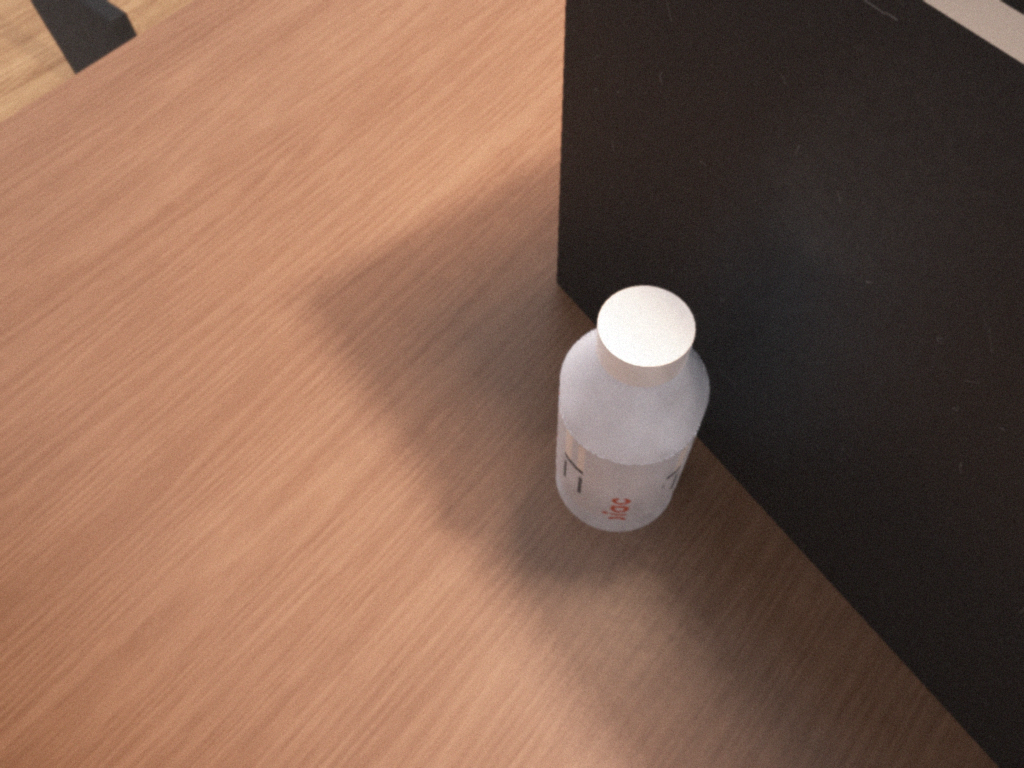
Question: Is the distance from the camera to point (x=793, y=491) smaller than the distance from the camera to the bottle at (x=629, y=410)?
Answer: no

Question: Tell me the distance between the camera and point (x=251, y=531).
Answer: 340 mm from the camera.

Question: What's the depth of point (x=551, y=250) in this frame?
Answer: It's about 411 mm away.

Question: Point (x=955, y=661) is how far from the camera?
Answer: 274 mm.

Question: I'd like the distance from the camera to point (x=298, y=486).
Answer: Looks like 349 mm.

Question: Point (x=677, y=282) is how far from the camera?
Answer: Roughly 299 mm.

Question: Checking: how far is point (x=210, y=568) from my camera right now?
Answer: Looks like 332 mm.

Question: Calculate the distance from the bottle at (x=629, y=410) to point (x=298, y=486).
Answer: Around 167 mm.

